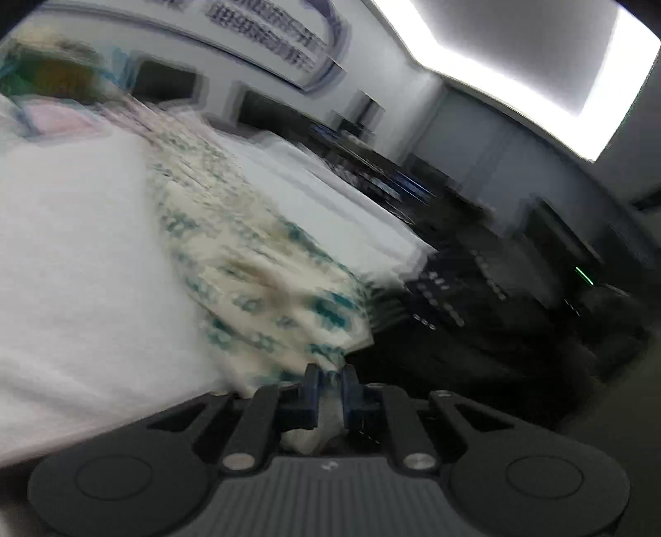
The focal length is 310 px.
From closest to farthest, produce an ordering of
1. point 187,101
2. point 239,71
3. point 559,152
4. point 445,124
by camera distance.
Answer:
point 187,101, point 239,71, point 559,152, point 445,124

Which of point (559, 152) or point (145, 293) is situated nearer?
point (145, 293)

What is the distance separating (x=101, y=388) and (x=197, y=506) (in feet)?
0.388

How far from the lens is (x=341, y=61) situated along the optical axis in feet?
9.538

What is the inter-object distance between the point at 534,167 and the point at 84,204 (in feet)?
15.113

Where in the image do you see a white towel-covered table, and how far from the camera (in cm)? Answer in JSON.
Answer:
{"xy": [74, 248], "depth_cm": 17.1}

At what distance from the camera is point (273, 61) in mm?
2414

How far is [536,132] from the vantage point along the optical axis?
310.1 centimetres

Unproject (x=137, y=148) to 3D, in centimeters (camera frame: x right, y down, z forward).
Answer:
(-31.6, -24.9, 38.9)

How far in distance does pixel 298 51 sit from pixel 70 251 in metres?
3.487

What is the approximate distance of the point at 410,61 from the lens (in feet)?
11.629

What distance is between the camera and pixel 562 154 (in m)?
2.961

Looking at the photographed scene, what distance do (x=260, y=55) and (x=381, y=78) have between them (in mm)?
2016

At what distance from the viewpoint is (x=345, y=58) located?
2900 millimetres

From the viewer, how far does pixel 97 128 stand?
14.13 inches

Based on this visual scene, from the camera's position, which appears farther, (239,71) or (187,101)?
(239,71)

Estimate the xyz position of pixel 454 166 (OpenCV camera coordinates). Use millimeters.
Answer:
(1775, -1884, 3831)

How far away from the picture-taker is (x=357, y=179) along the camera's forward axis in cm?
112.2
